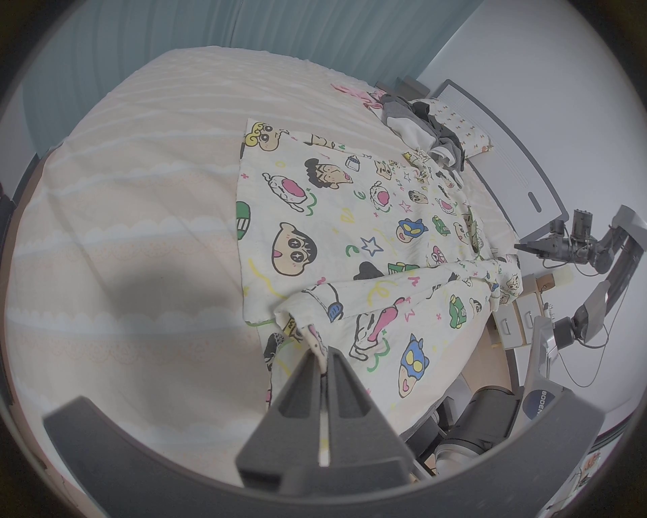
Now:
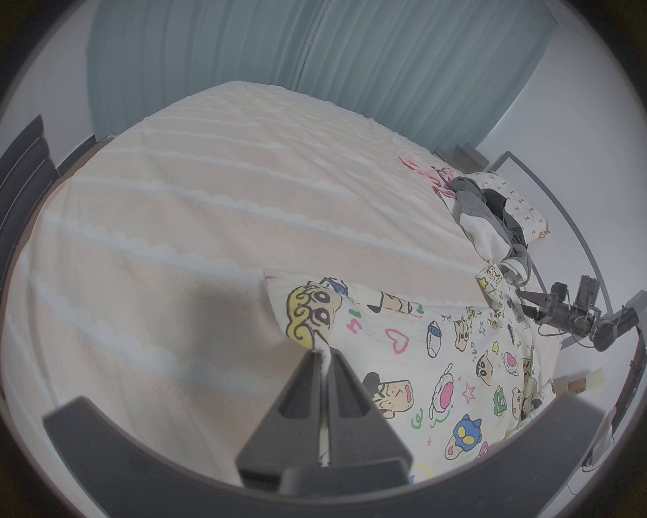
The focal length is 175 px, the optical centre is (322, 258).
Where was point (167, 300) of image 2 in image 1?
[183, 146]
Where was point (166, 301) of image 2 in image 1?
[183, 146]
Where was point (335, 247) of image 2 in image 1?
[280, 122]
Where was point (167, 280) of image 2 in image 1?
[181, 140]
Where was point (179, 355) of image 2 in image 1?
[195, 162]
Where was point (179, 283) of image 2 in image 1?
[189, 139]
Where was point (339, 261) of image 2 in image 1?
[284, 127]
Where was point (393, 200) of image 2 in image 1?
[322, 106]
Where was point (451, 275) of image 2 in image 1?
[374, 145]
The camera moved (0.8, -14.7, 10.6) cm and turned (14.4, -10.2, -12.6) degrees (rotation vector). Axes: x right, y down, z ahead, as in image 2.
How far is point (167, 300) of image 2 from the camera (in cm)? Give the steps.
Match in image 1: (183, 146)
Lens distortion: too large to triangulate
Estimated depth: about 9.9 cm
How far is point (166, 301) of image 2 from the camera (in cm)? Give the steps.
Match in image 1: (183, 146)
Lens distortion: too large to triangulate
Estimated depth: about 9.8 cm
